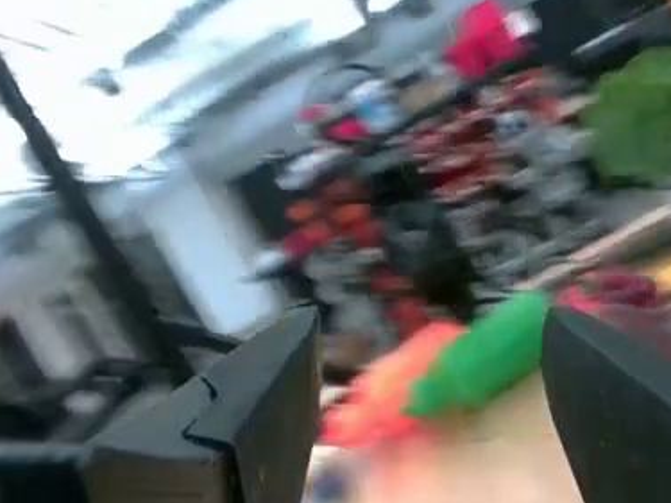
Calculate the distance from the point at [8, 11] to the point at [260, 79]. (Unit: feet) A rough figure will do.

6

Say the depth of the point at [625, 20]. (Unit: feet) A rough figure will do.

11

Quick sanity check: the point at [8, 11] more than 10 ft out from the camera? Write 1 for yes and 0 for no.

1

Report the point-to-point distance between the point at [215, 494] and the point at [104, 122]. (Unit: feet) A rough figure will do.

17

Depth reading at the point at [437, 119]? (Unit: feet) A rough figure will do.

8

